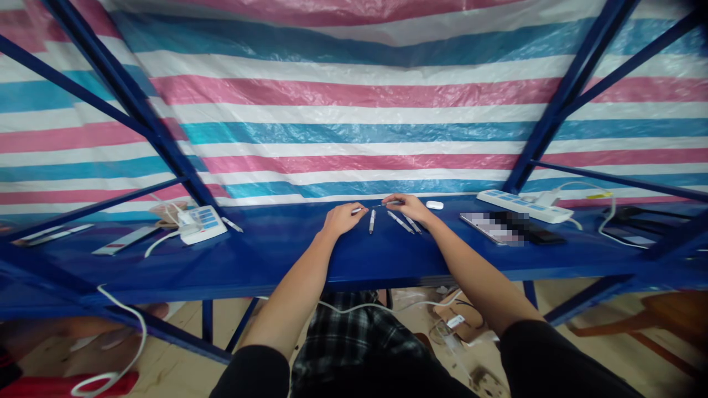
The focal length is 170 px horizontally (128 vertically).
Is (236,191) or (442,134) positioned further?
(236,191)

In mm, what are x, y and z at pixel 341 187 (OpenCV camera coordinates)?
(-45, -64, 665)

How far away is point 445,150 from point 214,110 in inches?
28.94

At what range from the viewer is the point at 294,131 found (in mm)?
543

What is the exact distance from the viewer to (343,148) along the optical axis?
1.938ft

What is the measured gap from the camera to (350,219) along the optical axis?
0.44 metres

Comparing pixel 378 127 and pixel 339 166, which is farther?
pixel 339 166

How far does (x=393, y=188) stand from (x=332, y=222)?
1.228 feet

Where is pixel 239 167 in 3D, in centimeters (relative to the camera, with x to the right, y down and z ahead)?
(-40.2, -15.2, 61.5)

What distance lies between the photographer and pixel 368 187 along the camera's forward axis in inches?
26.78

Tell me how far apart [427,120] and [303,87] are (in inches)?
15.47

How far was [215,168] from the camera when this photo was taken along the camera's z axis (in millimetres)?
598

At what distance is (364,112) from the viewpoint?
536 mm

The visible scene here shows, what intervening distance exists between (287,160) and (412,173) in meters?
0.45

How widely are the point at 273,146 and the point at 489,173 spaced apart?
0.78 m

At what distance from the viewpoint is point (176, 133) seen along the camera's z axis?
0.49 metres

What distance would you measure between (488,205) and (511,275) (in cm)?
31.3

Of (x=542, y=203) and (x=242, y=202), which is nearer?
(x=542, y=203)

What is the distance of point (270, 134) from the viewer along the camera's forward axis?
1.736ft

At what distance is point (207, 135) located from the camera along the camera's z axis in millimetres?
536

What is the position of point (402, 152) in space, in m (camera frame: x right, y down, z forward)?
(0.174, -0.224, 0.616)
